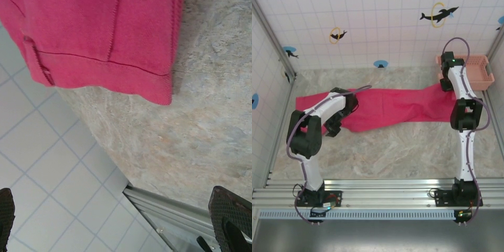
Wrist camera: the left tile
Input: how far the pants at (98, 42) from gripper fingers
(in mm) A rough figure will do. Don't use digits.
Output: one hundred nine millimetres
